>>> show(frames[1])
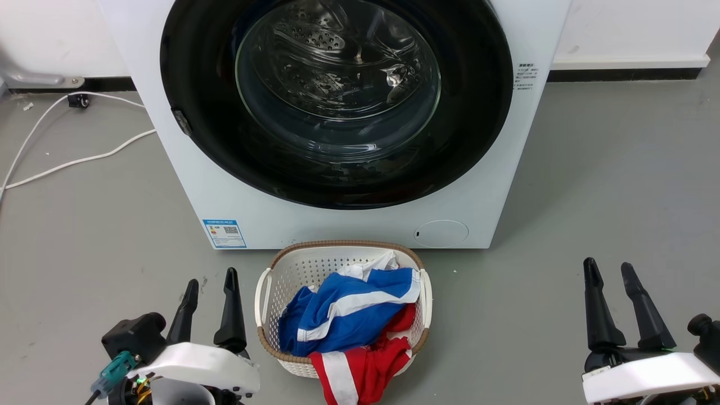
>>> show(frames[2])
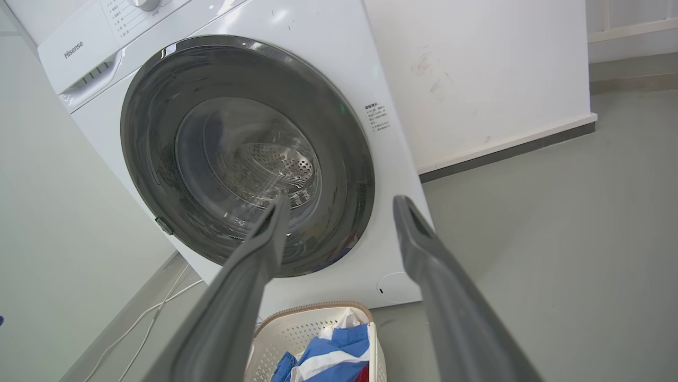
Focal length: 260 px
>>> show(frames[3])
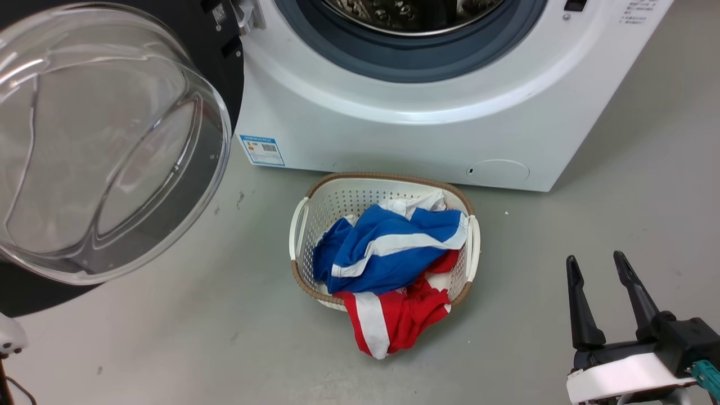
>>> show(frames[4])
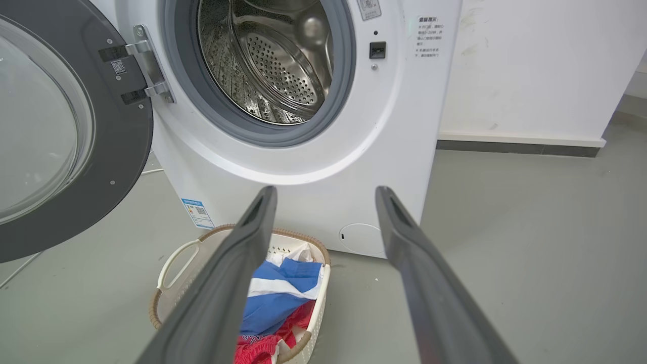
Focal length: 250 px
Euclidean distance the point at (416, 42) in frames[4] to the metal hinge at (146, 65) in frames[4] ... 46.9 cm.
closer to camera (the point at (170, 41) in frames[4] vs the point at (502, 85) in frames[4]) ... The point at (170, 41) in frames[4].
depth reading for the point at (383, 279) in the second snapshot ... 61.5 cm.
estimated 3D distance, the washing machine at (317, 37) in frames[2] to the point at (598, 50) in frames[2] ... 151.3 cm.
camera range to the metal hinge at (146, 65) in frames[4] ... 45.3 cm.
